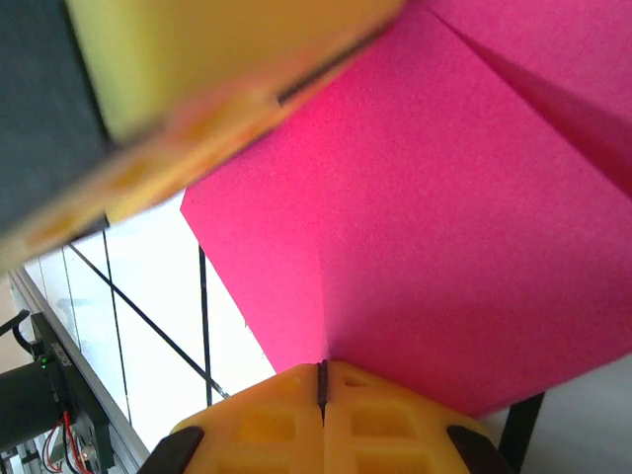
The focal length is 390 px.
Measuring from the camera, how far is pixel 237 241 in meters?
0.11

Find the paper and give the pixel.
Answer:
[445,247]

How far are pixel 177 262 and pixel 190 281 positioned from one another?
10mm

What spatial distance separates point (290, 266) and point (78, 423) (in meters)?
0.34

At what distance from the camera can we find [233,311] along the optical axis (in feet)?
0.40

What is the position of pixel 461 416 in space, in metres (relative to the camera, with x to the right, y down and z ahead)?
(0.025, 0.030, 0.066)

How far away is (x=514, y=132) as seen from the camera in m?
0.05

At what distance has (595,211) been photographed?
49 mm

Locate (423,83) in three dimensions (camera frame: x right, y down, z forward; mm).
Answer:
(17, -25, 60)

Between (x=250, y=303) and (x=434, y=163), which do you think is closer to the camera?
(x=434, y=163)

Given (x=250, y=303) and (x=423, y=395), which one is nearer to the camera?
(x=423, y=395)

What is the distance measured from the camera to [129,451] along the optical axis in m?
0.26

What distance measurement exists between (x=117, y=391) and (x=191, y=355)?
0.14m

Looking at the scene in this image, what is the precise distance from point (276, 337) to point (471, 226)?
0.06 metres

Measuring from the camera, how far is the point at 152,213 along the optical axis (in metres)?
0.15

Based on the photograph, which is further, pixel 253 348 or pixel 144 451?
pixel 144 451

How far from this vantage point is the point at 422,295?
70mm

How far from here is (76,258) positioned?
25.7 cm
